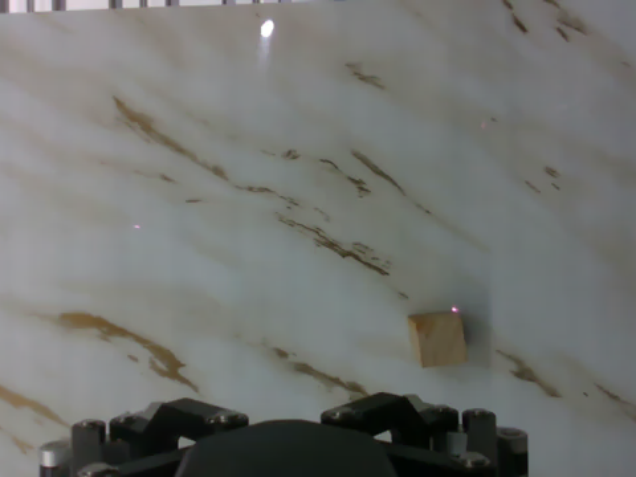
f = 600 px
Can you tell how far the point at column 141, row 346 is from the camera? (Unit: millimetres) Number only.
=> 415
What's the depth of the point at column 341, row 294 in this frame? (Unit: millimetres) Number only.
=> 423
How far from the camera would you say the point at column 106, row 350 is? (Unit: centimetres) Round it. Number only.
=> 41
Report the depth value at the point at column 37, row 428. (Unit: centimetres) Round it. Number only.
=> 41
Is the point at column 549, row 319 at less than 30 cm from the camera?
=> No.
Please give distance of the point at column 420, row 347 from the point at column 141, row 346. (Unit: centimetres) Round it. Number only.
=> 19
